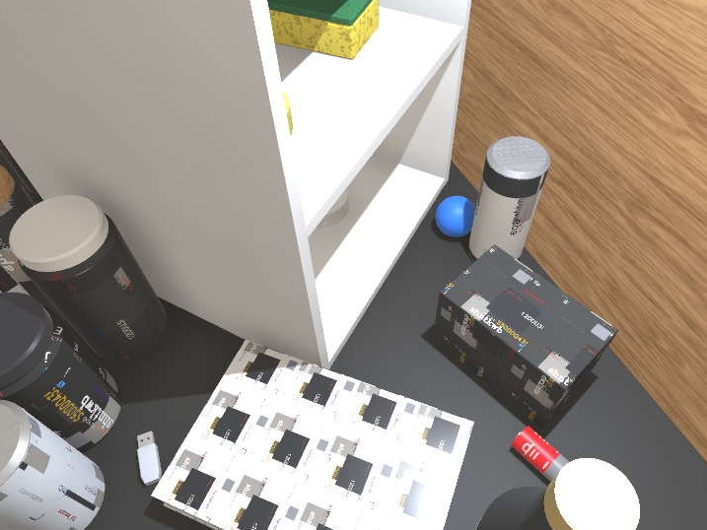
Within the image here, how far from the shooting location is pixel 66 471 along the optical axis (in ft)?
1.235

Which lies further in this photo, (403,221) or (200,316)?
(403,221)

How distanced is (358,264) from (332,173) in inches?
7.53

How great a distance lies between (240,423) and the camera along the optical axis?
0.431m

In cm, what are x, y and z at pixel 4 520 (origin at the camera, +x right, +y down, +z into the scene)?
(-22.1, 16.2, 34.8)

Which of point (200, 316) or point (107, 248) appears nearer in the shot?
point (107, 248)

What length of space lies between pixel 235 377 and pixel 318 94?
0.240 m

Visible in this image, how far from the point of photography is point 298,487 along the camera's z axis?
399 mm

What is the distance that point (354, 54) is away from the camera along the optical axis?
0.445 metres

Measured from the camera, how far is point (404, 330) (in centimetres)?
51.0

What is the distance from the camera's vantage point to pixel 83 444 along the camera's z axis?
1.448 feet

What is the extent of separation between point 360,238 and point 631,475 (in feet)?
1.053

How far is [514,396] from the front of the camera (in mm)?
449

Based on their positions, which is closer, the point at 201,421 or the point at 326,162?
the point at 326,162

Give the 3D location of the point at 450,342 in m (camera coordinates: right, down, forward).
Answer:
(0.086, 0.069, 0.481)

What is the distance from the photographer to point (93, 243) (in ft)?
1.312

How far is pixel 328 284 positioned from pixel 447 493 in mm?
224

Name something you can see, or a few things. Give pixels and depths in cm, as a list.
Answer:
- bottle (557, 519): 19.9 cm
- sponge (322, 14): 42.7 cm
- jar (39, 368): 36.9 cm
- box (520, 333): 41.6 cm
